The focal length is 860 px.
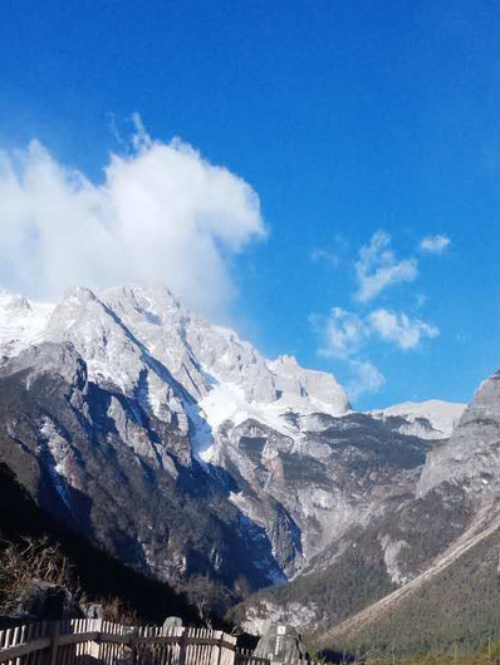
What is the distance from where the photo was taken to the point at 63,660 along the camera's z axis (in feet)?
32.2

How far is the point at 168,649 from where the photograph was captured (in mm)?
15023

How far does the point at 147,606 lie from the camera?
6756 cm

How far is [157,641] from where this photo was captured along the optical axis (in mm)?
14462

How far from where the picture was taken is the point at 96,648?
1124 cm

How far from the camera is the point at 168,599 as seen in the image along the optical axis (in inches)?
3038

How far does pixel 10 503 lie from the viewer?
59475 mm

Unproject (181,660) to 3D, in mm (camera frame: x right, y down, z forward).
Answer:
(-1265, 6079, 15635)

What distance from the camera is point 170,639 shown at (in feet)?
50.0

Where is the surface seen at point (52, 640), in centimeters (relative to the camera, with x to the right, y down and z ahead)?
(-210, 330, 916)

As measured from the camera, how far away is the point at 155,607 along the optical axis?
69.3m
